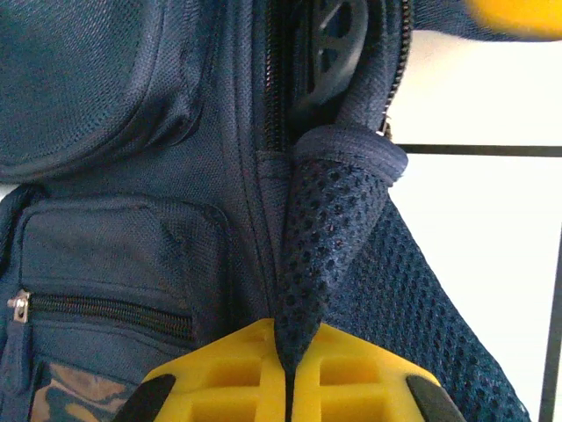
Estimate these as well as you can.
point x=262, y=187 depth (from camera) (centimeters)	9.5
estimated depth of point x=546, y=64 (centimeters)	11.5
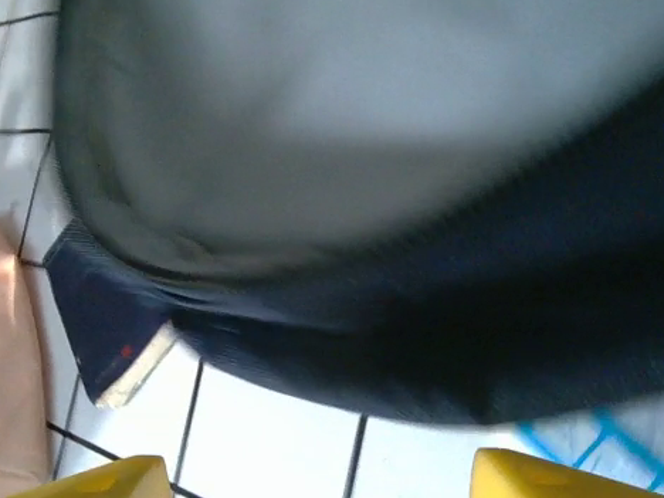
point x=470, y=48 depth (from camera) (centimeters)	24.0
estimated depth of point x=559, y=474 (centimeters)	7.9
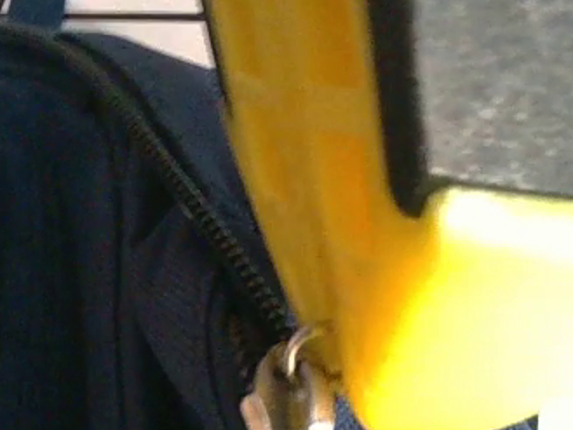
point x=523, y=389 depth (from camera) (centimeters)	6.7
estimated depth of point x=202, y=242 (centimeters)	10.1
